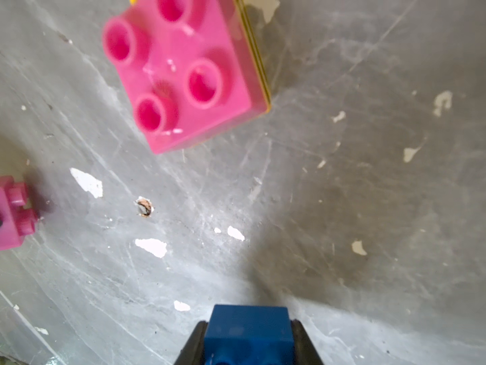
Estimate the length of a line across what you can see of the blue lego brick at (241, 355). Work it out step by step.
True size ≈ 3.0 cm
Edges: (204, 355), (293, 355)
Size in pixels = 293 - 204 = 89 px
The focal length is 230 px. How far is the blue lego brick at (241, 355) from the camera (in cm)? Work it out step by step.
Distance = focal length * true size / size in pixels = 230 * 3.0 / 89 = 7.8 cm
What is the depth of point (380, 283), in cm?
9.9
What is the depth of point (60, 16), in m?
0.104
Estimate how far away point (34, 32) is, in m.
0.110
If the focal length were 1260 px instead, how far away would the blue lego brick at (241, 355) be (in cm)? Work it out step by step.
Distance = focal length * true size / size in pixels = 1260 * 3.0 / 89 = 42.5 cm
